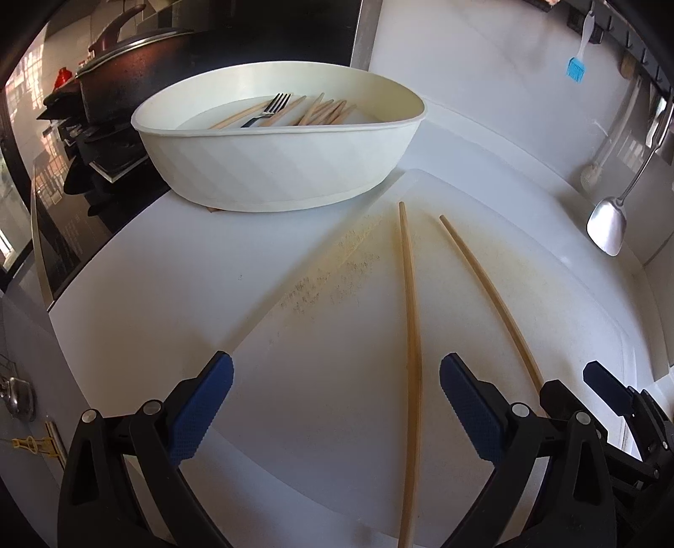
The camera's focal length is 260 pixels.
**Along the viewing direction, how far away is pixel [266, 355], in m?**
0.120 meters.

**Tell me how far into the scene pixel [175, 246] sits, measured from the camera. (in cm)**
16.0 centimeters.

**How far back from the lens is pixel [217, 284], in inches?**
5.8 inches.

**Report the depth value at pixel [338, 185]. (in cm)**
16.9 centimeters.

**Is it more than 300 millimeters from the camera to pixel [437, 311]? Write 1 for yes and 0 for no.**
0

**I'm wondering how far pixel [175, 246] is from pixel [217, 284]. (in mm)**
53 millimeters.

